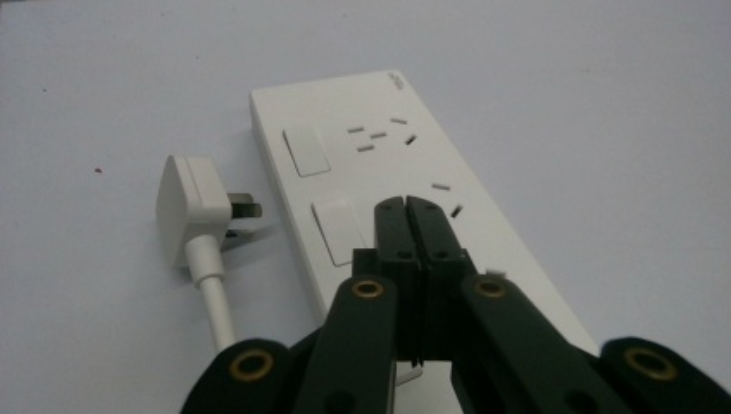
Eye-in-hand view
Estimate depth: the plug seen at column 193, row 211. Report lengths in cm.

That's 13.0 cm.

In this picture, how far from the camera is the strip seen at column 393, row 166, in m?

0.169 m or so.

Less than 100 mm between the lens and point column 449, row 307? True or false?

True

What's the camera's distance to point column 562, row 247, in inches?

Estimated at 7.2 in.

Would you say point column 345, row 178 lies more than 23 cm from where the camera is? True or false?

False

